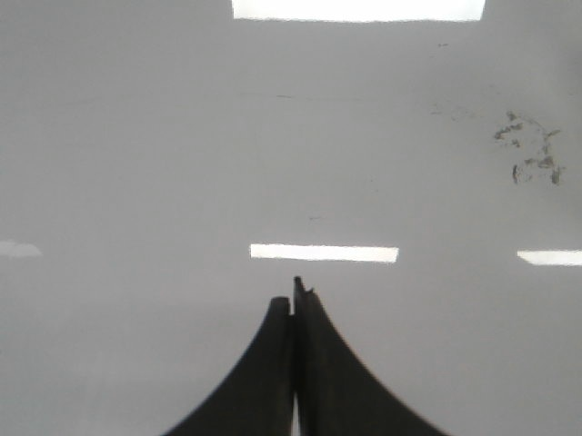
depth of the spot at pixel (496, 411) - 321 mm
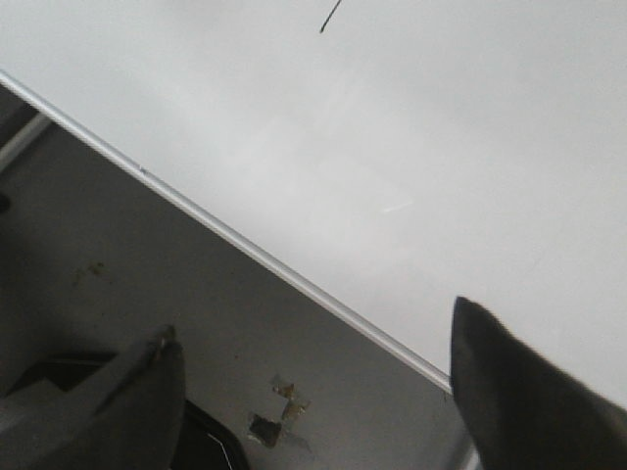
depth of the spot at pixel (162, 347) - 100 mm
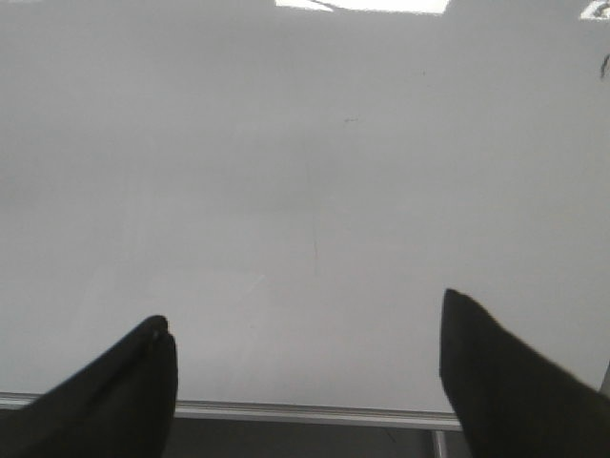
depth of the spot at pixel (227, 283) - 362 mm
